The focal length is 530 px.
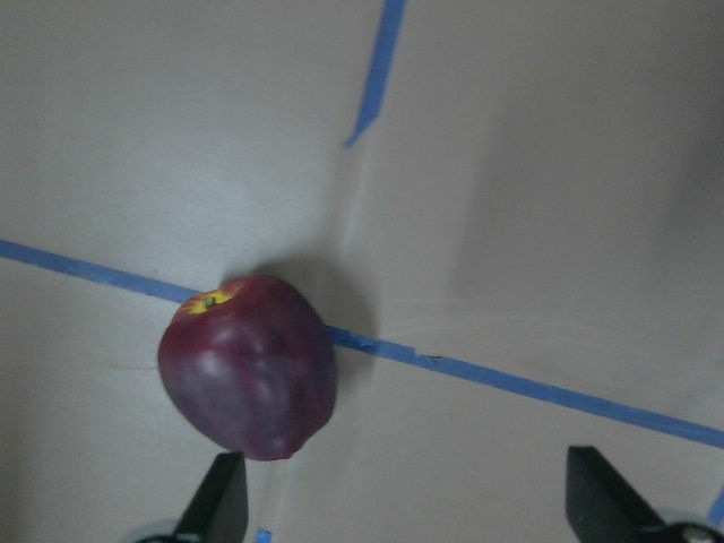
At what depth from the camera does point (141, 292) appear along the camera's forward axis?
28.8 centimetres

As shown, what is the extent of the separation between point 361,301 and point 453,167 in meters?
0.083

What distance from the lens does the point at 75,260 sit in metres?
0.287

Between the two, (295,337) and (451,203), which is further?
(451,203)

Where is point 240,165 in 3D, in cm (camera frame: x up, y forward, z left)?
(5.4, 26.6, 6.3)

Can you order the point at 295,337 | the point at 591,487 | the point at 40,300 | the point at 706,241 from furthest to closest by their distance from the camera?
the point at 40,300
the point at 706,241
the point at 295,337
the point at 591,487

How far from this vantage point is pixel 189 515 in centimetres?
11.3

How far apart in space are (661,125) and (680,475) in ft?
0.627

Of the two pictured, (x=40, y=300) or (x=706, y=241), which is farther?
(x=40, y=300)

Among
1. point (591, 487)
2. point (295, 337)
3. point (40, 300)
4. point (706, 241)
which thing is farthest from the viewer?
point (40, 300)

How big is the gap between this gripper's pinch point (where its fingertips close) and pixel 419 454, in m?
0.149

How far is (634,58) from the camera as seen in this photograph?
0.239m

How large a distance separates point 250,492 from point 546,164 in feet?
0.819

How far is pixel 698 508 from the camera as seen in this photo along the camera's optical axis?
295 mm

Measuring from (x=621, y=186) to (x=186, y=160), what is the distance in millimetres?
216

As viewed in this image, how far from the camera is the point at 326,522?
0.317 meters

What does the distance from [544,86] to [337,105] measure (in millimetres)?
98

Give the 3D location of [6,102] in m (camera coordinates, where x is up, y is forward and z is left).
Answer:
(0.087, 0.268, 0.184)

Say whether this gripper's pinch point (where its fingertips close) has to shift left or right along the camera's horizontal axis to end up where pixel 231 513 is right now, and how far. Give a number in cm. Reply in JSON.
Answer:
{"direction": "left", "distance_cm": 4.4}

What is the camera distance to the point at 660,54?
0.238m

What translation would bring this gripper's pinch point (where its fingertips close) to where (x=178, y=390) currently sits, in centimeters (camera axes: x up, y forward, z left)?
(0.4, 7.4, 9.5)

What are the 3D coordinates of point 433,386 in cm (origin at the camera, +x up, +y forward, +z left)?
(-6.3, 28.8, -3.8)

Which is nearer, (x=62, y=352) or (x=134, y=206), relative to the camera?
(x=134, y=206)

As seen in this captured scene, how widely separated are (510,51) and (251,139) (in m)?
0.130

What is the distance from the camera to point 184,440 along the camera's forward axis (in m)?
0.310

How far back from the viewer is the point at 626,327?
0.271 meters

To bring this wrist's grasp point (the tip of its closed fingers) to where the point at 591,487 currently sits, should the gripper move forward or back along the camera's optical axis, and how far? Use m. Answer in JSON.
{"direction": "back", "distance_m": 0.031}
